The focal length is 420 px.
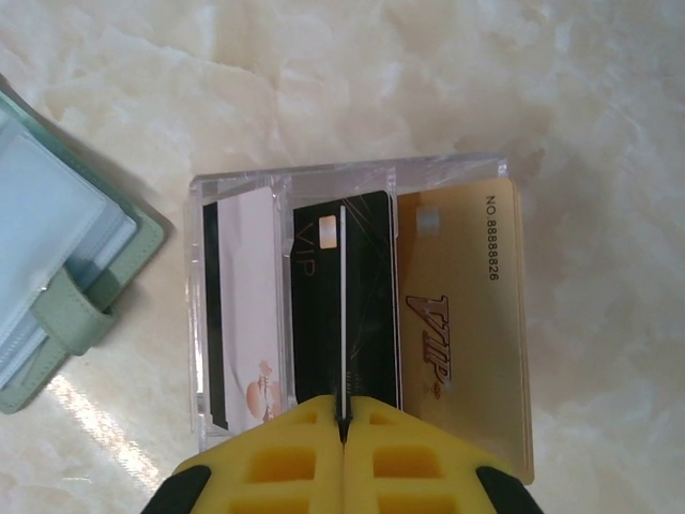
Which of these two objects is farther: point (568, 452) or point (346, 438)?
point (568, 452)

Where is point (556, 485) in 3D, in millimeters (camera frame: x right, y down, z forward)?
(95, 100, 186)

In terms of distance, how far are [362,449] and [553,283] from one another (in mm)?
153

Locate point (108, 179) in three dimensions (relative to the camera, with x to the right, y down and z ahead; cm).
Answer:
(-10.4, -3.7, 18.6)

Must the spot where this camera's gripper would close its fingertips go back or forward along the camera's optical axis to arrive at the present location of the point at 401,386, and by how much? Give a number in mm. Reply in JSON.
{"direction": "forward", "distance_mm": 36}

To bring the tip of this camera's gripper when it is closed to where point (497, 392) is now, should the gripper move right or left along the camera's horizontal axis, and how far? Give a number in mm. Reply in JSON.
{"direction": "right", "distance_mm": 44}

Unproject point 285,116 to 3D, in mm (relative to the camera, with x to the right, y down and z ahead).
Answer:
(-26, -65, 188)

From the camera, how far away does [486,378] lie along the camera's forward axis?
12.3 cm

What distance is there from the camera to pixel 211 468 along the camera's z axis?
2.48 inches

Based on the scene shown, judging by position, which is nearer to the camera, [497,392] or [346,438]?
[346,438]

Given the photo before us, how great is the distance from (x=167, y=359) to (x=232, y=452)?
13.1 cm

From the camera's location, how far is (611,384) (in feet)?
0.617

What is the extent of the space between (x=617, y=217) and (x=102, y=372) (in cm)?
24.0

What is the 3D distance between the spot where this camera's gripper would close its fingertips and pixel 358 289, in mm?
49

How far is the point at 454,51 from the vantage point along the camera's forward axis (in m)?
0.190

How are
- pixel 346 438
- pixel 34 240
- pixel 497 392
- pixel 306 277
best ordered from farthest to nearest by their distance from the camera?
1. pixel 34 240
2. pixel 306 277
3. pixel 497 392
4. pixel 346 438

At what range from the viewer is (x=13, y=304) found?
0.173 m

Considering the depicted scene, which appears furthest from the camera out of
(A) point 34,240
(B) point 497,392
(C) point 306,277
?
(A) point 34,240

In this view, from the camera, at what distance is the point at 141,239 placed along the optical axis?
184 mm

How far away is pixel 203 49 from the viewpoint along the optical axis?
18.8 centimetres

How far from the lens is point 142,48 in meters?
0.187

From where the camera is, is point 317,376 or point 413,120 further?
point 413,120

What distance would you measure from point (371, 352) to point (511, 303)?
0.143 ft

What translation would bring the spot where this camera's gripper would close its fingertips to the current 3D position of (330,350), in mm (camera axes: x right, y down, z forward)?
(-5, -7, 42)

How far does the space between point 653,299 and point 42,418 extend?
0.910 feet

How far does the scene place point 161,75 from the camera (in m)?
0.187
